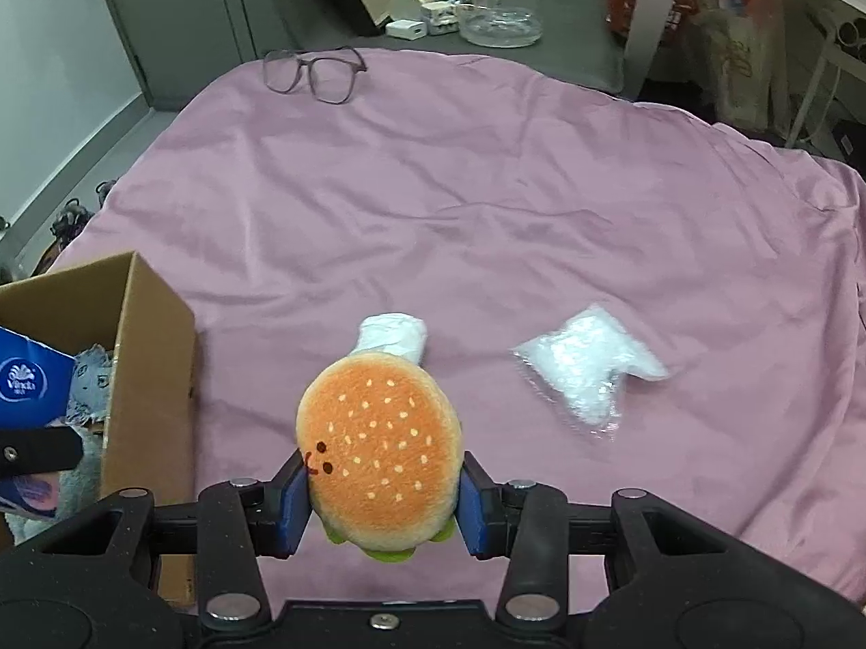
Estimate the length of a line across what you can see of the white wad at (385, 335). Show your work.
Real size ~ 4.3 cm
Edges: (358, 331), (425, 342)
Size in the image = sqrt((425 - 358)**2 + (342 - 331)**2) = 68 px
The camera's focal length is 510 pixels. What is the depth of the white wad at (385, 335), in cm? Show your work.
Distance = focal length * real size / size in the image = 510 * 4.3 / 68 = 32.2 cm
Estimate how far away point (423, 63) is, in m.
0.497
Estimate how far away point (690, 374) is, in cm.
28.1
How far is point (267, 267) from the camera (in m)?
0.379
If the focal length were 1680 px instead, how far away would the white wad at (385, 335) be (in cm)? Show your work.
Distance = focal length * real size / size in the image = 1680 * 4.3 / 68 = 106.2 cm
